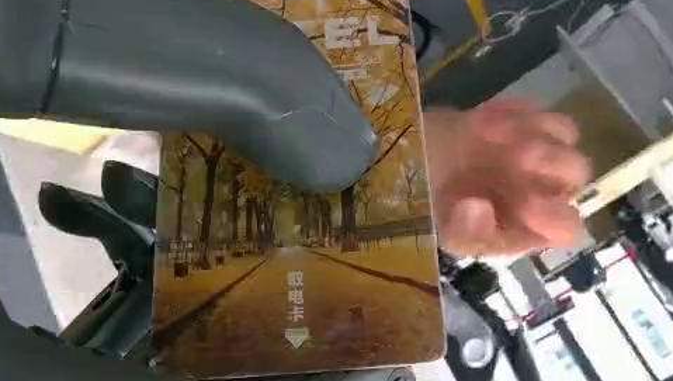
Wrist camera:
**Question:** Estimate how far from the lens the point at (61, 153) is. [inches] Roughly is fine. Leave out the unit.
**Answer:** 25

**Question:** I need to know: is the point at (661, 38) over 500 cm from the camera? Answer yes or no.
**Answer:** no

